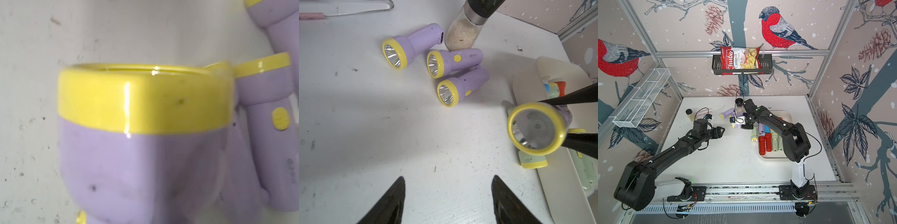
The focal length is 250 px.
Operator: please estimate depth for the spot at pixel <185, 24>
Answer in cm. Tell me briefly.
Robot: 22.3 cm from the camera.
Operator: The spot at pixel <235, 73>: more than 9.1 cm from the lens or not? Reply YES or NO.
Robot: YES
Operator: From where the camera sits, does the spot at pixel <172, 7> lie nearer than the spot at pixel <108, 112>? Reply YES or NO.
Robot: NO
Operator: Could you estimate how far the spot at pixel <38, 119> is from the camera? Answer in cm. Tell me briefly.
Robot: Approximately 18.1 cm.
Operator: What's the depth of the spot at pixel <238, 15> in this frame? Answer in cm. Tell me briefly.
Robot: Maybe 24.2 cm.
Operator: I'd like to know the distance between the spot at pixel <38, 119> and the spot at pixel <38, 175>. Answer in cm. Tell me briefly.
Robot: About 3.8 cm, straight-line.
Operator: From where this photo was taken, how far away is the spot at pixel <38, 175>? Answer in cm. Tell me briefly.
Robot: Estimated at 18.1 cm.
